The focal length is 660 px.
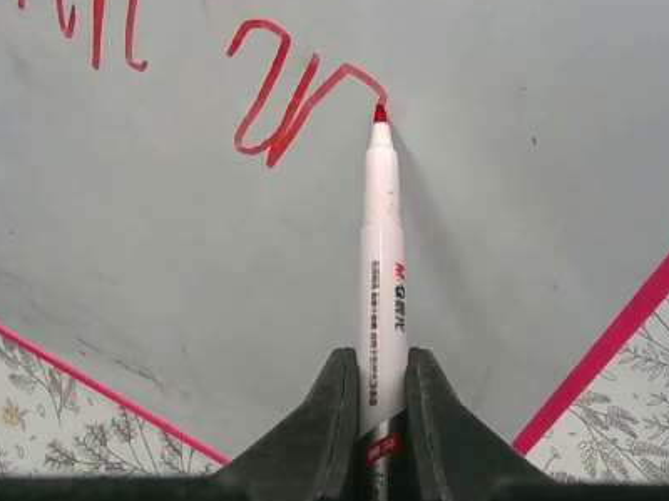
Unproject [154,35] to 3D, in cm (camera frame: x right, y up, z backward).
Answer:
(-4.7, 5.7, -18.0)

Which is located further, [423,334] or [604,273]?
[423,334]

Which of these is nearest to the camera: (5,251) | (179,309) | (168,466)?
(179,309)

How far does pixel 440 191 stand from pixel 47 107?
0.133 metres

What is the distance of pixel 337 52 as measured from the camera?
0.156 meters

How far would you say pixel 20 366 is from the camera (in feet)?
1.181

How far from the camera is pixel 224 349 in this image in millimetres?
250

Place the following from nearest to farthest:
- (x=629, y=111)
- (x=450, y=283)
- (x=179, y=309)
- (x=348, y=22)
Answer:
(x=629, y=111), (x=348, y=22), (x=450, y=283), (x=179, y=309)

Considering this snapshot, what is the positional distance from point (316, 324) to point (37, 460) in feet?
0.704

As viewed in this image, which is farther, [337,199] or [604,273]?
[337,199]

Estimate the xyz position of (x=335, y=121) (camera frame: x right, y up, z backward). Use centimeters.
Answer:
(0.0, 3.2, -16.7)

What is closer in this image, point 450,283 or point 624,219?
point 624,219

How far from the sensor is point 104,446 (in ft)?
1.121

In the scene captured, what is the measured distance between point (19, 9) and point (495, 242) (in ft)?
0.497

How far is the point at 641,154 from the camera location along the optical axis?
13.3 centimetres

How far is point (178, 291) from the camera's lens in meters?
0.242

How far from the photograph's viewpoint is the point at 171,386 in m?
0.286

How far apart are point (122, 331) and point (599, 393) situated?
8.53 inches

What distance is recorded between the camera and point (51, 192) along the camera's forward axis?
9.65 inches

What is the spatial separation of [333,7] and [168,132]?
0.070 metres

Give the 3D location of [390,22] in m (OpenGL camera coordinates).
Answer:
(0.012, 0.050, -0.145)

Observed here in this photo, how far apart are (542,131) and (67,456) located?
303mm

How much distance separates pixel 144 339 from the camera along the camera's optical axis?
0.274m
